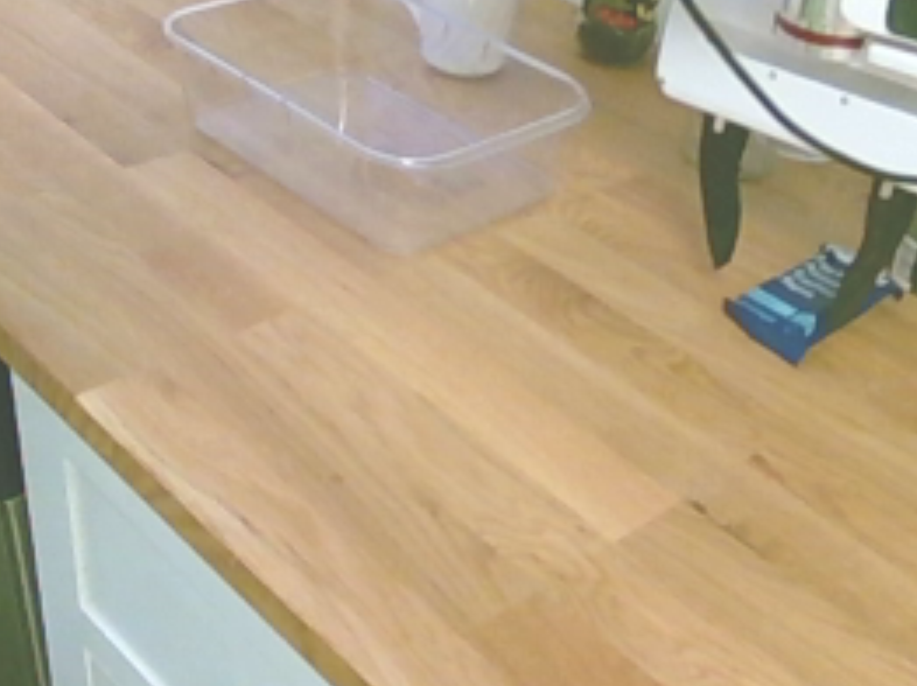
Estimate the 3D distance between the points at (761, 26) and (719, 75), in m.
0.040
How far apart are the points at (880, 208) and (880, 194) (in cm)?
0.8
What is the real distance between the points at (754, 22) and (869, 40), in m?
0.075
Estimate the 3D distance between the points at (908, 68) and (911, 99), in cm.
2.3
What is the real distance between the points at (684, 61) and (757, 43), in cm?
5.0
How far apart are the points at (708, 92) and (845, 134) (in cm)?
8.8
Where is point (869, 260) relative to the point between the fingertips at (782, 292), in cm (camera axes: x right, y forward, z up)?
3.3, -6.5, 1.2
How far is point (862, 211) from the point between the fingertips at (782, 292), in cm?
8.7
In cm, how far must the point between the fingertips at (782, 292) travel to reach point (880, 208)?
9.7
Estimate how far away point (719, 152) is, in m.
0.784
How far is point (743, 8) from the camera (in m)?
0.726
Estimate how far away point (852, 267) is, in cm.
74.9
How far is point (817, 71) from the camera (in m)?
0.712
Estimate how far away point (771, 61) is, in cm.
73.0
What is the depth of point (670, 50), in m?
0.772
